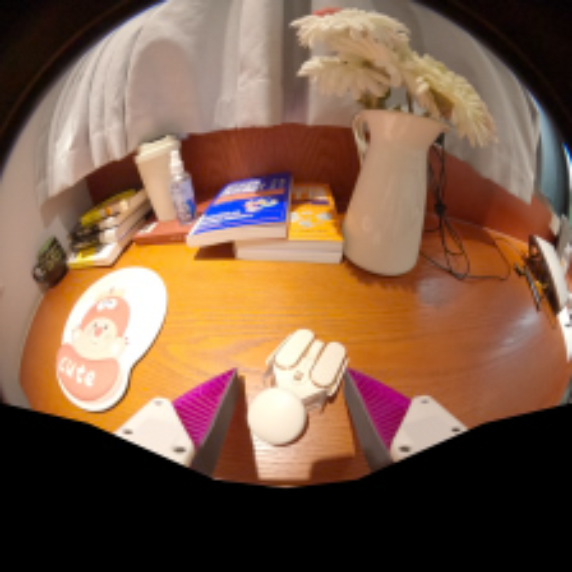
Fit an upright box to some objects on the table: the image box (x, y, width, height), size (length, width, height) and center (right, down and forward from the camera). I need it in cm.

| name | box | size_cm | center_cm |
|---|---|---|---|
| white round object | [248, 388, 58, 56] | [4.2, 4.1, 3.4] | [-0.7, 10.6, 15.4] |
| white plastic device | [266, 329, 81, 80] | [6.2, 6.1, 3.3] | [2.0, 7.2, 18.6] |

